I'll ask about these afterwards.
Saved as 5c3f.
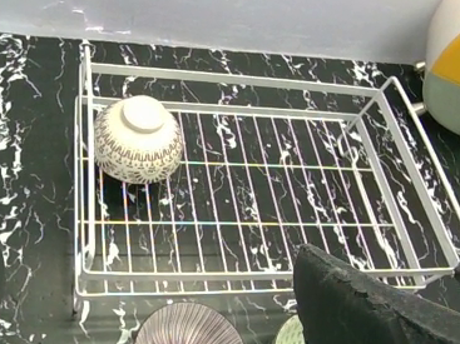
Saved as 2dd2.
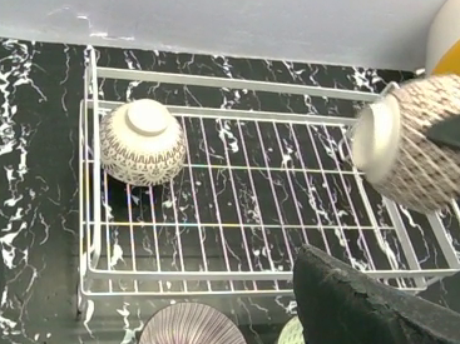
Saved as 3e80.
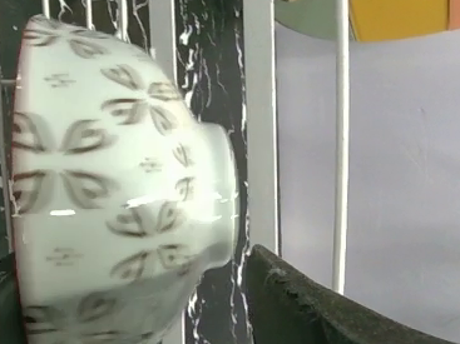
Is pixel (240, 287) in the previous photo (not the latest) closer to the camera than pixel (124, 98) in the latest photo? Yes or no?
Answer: No
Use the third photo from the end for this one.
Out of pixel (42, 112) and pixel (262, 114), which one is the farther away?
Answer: pixel (262, 114)
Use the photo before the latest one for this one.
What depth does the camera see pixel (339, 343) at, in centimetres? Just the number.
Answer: 11.5
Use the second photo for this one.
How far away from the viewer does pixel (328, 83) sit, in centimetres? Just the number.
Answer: 87.1
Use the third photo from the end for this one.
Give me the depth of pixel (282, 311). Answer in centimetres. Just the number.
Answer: 57.3
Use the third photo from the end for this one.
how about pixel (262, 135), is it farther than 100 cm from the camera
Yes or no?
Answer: No
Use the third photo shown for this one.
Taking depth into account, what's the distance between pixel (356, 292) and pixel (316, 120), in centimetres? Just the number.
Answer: 22.8
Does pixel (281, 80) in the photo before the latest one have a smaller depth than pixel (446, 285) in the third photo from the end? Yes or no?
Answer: No
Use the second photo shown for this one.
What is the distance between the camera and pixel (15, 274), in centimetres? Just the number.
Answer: 49.0
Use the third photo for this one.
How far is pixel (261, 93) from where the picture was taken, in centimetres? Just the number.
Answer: 23.8
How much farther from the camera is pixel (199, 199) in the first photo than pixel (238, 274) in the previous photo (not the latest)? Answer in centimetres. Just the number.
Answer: 15.7
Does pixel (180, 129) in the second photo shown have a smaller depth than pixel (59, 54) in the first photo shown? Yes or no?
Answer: Yes
